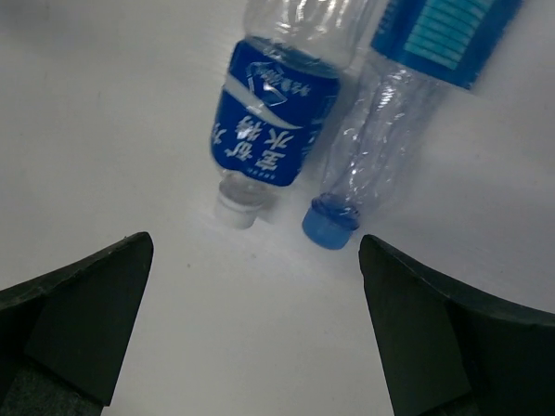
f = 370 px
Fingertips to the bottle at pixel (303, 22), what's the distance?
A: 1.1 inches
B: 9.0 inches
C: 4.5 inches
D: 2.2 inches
C: 4.5 inches
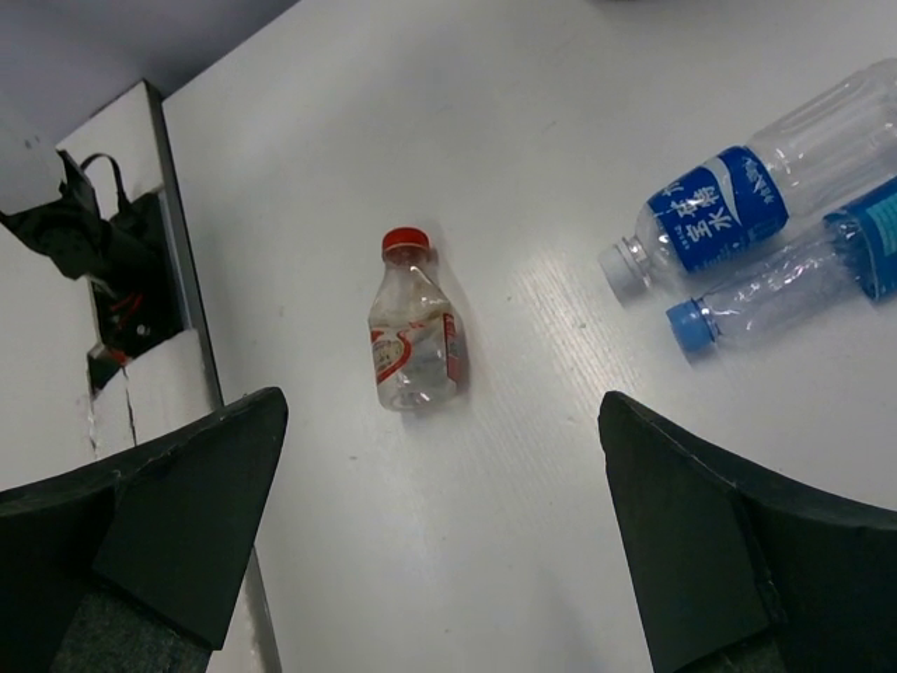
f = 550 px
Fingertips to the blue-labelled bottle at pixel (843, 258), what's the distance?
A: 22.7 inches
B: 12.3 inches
B: 12.3 inches
